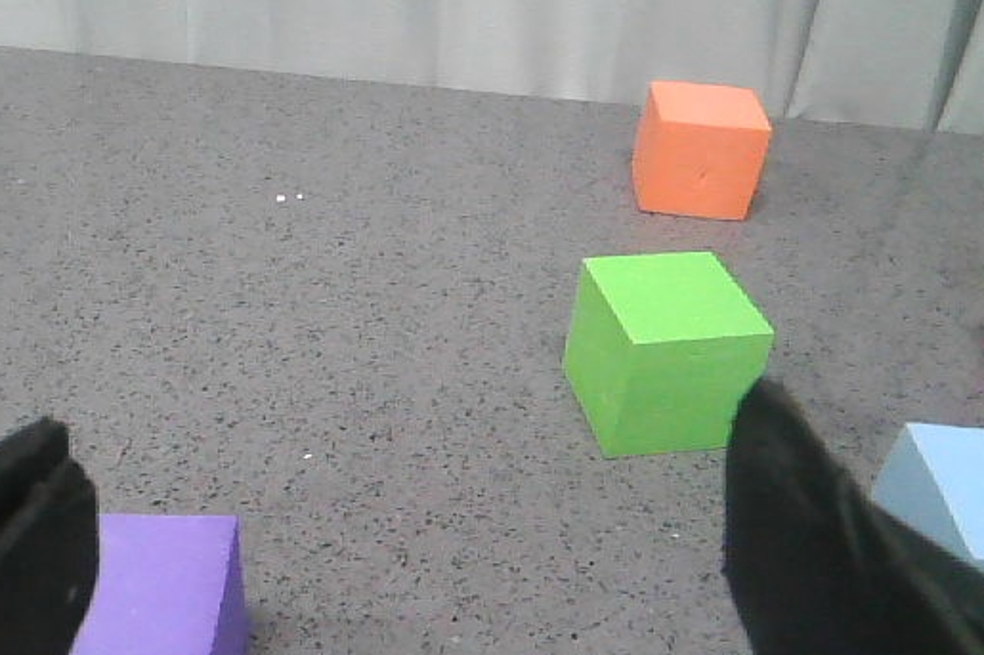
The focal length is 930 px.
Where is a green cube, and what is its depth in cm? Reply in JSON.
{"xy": [667, 340], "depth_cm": 36.0}
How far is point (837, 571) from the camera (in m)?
0.083
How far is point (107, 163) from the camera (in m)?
0.568
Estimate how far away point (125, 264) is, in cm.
48.3
